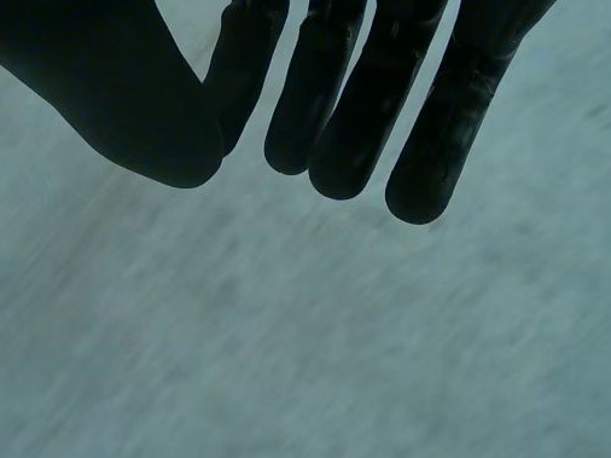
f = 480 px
additional distance pixel (524, 112) beyond pixel (500, 409) (cm)	8.4
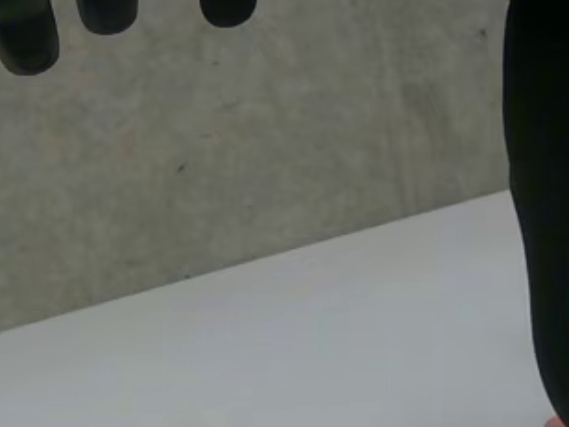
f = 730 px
additional distance pixel (353, 87) beyond pixel (388, 296) (cm)	17.7
